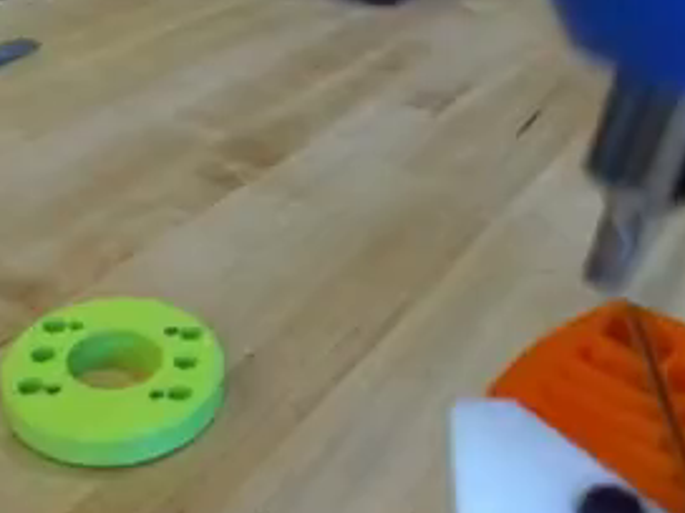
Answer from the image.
[request] Please tell me the depth of the spot at (202,164) as seen from the camera. Report lengths in m.
[reply] 0.567
[request] Please tell me the depth of the spot at (585,189) as seen from the camera. Report lengths in m.
[reply] 0.589
[request] Please tell me the depth of the spot at (386,308) as seen from the camera. Report lengths in m.
[reply] 0.466
[request] Please tell me the depth of the spot at (547,96) as seen from the camera. Report lengths in m.
[reply] 0.705
[request] Please tell me the depth of the spot at (318,325) as seen from the camera. Report lengths in m.
[reply] 0.450
[request] Please tell me the depth of the spot at (467,262) as seen from the camera. Report lengths in m.
[reply] 0.508
